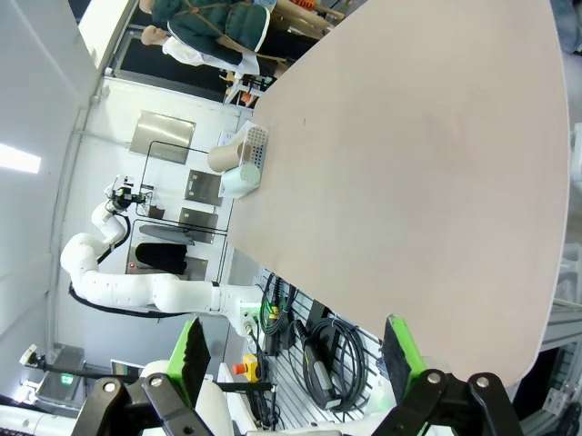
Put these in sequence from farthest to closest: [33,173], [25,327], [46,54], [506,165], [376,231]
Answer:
[25,327] > [33,173] > [46,54] > [376,231] > [506,165]

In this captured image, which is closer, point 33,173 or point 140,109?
point 33,173

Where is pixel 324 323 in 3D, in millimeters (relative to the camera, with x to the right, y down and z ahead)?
(72, 214, 732)

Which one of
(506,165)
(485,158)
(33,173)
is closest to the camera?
(506,165)

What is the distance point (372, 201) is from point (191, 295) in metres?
0.747

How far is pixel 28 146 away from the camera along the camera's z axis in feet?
7.367

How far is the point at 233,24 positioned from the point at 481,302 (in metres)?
2.143

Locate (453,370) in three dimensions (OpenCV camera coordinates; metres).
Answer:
(0.153, 0.134, 0.271)

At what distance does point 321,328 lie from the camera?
0.744 meters

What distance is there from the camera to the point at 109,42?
10.801 feet

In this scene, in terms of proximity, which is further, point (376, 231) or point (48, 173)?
point (48, 173)

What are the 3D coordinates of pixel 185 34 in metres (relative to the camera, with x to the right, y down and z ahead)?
(-0.681, -1.247, 1.779)

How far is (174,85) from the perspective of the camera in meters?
3.988

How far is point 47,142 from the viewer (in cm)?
264.2

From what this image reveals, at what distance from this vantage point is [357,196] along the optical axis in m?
0.488

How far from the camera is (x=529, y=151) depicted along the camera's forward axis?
0.235 m

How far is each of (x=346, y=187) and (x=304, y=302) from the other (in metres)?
0.445

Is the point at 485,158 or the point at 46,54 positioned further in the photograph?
the point at 46,54

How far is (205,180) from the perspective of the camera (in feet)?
13.877

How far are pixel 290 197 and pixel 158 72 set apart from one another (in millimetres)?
4195

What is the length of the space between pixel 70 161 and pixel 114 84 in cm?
118.5

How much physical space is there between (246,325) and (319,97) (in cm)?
77.0

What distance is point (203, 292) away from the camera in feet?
3.430
